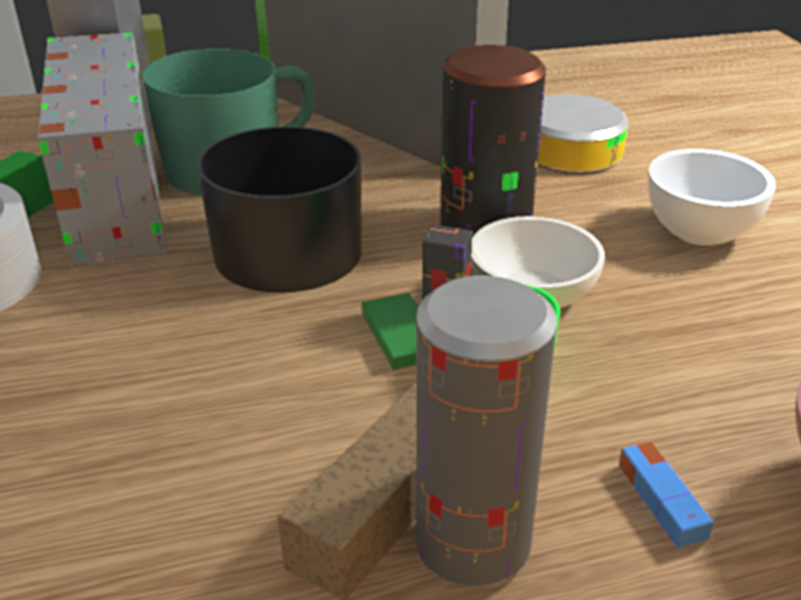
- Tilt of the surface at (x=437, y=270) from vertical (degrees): 0
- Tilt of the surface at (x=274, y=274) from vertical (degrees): 2
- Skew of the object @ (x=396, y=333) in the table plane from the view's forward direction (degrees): 19
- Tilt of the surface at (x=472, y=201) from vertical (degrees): 0
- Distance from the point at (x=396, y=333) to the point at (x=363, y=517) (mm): 168
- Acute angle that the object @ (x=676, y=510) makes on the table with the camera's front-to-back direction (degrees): 17
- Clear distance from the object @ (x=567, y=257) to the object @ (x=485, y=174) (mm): 11
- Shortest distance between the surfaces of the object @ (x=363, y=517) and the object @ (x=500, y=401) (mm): 5
